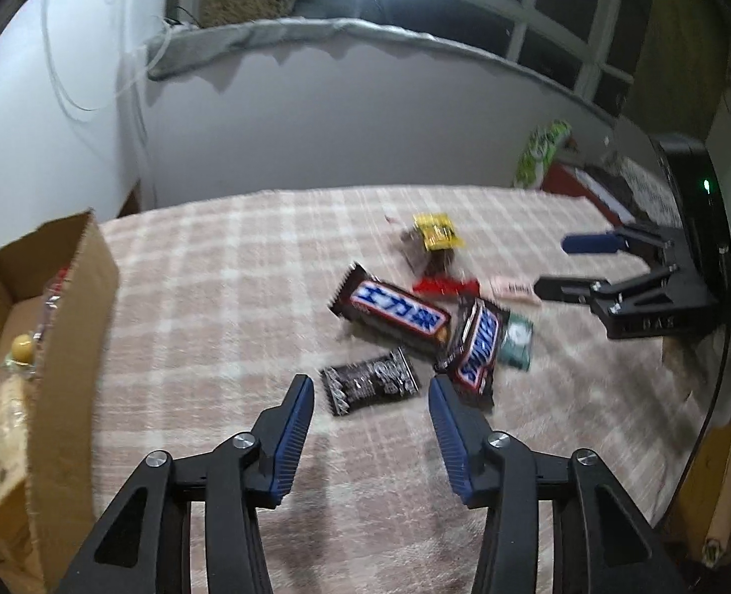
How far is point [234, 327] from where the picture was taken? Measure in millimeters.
179 mm.
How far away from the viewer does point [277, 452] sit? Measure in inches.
2.9 in.
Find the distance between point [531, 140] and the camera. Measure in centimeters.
76.9 cm.
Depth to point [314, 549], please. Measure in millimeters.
101 mm.
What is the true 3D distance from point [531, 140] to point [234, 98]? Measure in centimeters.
84.6 cm.
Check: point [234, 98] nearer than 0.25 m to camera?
Nope.
